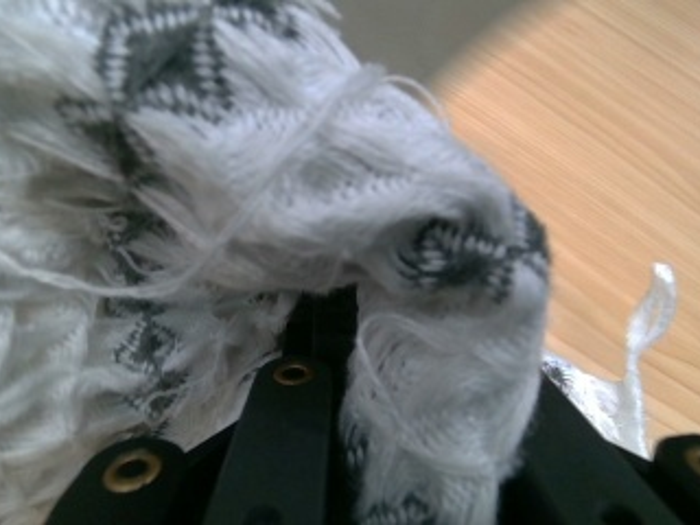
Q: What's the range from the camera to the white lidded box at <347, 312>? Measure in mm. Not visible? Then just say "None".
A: None
Q: Where in the image can you see the bunched cloth? Not visible? Then just say "None".
A: <200, 187>
